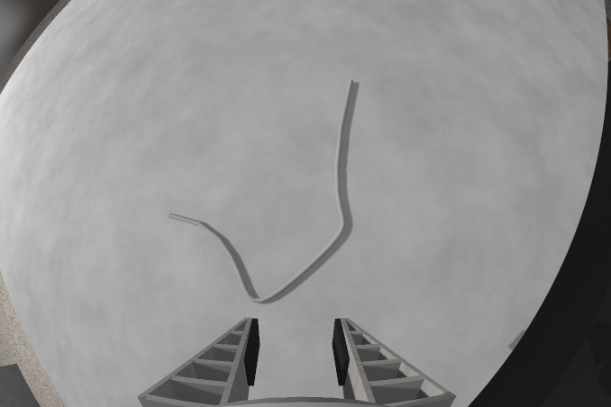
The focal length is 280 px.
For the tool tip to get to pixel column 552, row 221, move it 22.8 cm right, 2.5 cm up and 7.8 cm forward.
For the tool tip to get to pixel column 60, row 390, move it 29.3 cm left, 19.7 cm down and 6.1 cm forward.
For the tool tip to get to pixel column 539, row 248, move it 20.7 cm right, 0.4 cm up and 7.1 cm forward.
